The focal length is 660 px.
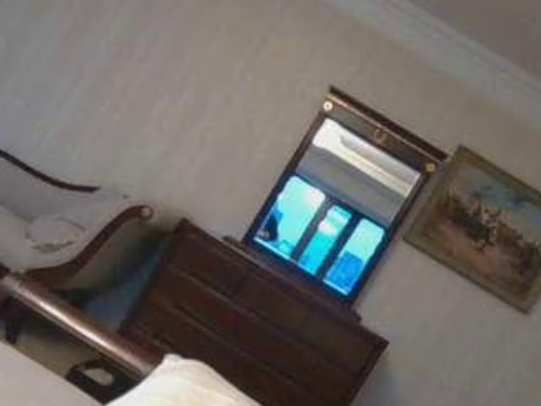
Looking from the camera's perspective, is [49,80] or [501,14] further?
[49,80]

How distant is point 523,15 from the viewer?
10.022 ft

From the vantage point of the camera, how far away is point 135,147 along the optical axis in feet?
12.338

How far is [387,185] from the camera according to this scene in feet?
11.773

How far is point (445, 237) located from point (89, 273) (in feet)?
6.074

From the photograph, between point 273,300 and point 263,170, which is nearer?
point 273,300

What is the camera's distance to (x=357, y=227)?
11.753 ft

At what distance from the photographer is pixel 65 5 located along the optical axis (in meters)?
3.883

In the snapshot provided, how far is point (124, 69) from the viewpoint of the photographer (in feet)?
12.519

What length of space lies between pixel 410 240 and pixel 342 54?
1088 mm

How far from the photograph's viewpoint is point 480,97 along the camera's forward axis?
11.875ft

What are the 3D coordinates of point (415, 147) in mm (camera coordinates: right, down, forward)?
(785, -295, 3561)

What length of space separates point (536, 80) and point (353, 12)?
1060mm

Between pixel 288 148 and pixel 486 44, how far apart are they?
1.185 metres

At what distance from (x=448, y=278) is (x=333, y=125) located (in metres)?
1.045

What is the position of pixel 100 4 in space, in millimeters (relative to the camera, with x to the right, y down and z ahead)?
(-921, -1077, 3867)

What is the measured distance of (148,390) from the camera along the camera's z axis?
1.362 meters

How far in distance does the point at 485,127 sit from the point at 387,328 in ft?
4.034

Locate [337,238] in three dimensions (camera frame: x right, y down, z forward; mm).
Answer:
(368, 200, 3585)

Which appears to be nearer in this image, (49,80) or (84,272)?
(84,272)

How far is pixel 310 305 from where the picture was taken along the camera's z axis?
3081 millimetres
